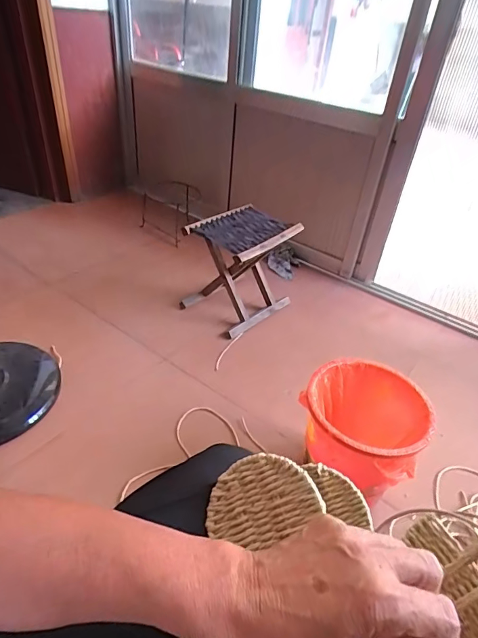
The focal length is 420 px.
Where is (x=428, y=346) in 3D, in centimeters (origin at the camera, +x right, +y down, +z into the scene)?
(66.9, 9.7, 147.2)

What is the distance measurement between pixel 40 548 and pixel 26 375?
3.069 ft

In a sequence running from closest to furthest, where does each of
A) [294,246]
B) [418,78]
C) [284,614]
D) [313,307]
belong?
[284,614] < [418,78] < [313,307] < [294,246]

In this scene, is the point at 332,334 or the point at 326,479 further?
the point at 332,334

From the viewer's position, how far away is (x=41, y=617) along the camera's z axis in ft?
0.93

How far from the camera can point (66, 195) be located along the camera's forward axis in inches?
81.05

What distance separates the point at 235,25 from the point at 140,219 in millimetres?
910

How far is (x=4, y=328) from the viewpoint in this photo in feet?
4.61

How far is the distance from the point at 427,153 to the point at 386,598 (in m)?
1.55

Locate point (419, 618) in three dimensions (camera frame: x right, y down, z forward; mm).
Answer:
(107, 177, 248)

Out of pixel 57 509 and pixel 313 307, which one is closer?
pixel 57 509

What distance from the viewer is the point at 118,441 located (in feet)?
3.39

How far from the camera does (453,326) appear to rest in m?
1.53

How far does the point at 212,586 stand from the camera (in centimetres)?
27.4

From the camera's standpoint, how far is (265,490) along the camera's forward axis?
38.6 cm

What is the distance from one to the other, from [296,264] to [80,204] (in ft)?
3.38

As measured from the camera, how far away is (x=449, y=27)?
1.21 metres

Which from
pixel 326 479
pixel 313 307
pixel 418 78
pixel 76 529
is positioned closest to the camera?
pixel 76 529

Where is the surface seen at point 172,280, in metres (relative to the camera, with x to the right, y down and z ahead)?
(-0.251, -0.144, 1.570)

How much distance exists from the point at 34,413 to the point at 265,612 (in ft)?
3.11

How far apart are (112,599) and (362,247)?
61.61 inches

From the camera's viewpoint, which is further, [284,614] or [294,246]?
[294,246]

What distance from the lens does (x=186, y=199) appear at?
1954mm
